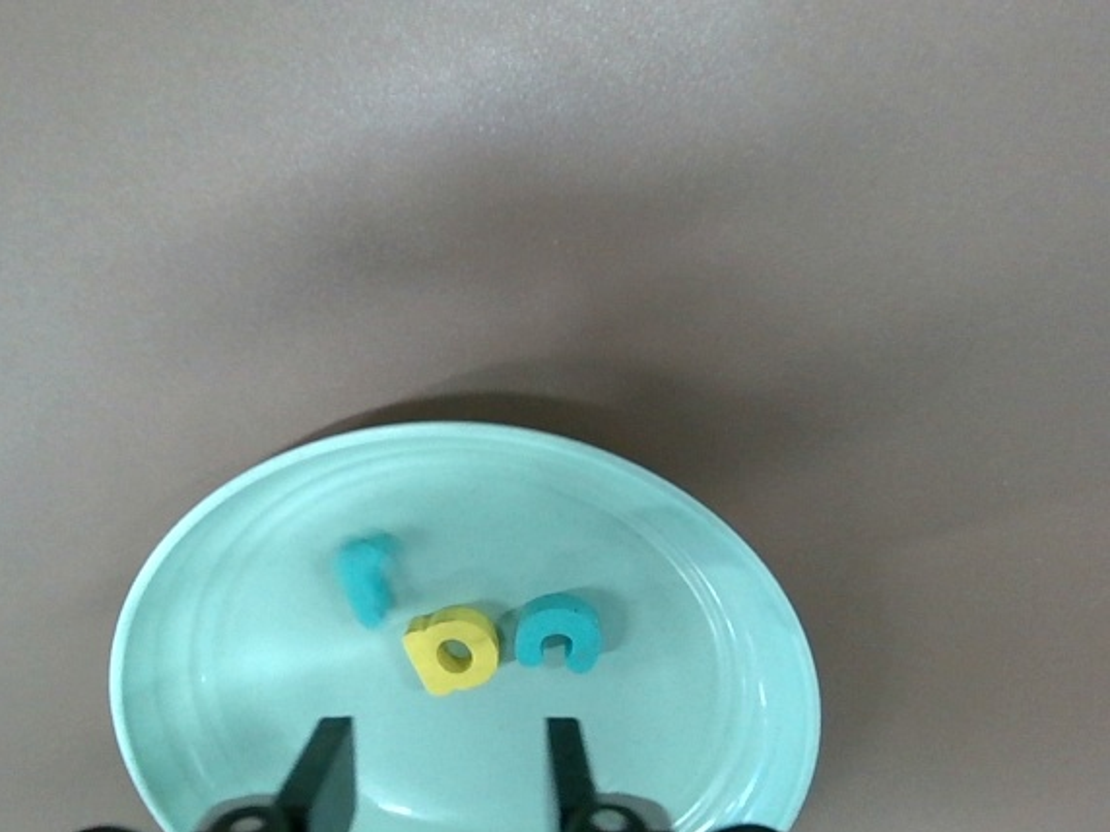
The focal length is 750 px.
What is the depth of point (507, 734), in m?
0.231
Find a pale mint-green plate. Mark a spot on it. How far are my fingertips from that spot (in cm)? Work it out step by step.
Where the fingertips would meet: at (447, 758), depth ≈ 16.4 cm
Pale mint-green plate: at (241, 644), depth ≈ 22.2 cm
Forward = object depth − fingertip depth = 22.2 − 16.4 = 5.8 cm
Right of the fingertips ≈ -6.5 cm
Down from the fingertips ≈ -1.2 cm
Straight-line distance = √(forward² + right² + down²) = √(5.8² + (-6.5)² + (-1.2)²) = 8.8 cm
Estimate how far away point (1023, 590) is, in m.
0.210
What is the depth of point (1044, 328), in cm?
18.2
